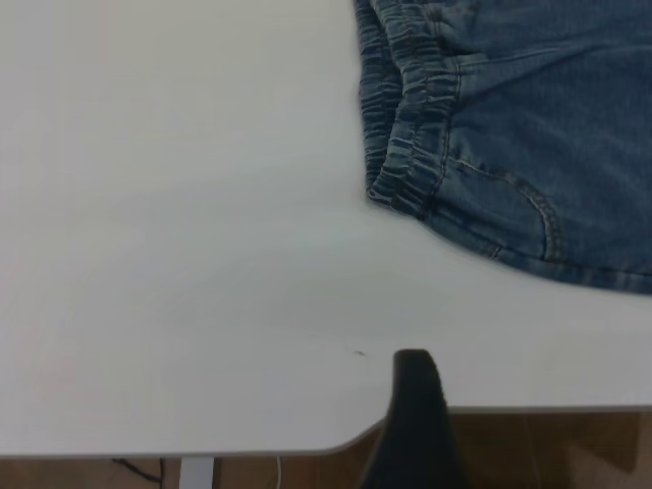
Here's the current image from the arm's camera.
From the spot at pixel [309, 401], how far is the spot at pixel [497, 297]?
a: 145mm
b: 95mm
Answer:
a
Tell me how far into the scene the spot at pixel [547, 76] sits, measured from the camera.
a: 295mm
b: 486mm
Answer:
b
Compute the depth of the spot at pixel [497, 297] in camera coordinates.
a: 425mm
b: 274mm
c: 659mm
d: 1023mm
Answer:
a
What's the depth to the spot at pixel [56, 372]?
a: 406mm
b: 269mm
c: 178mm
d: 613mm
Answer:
a
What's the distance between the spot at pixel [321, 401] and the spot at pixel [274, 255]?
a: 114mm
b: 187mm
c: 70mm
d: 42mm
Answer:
a
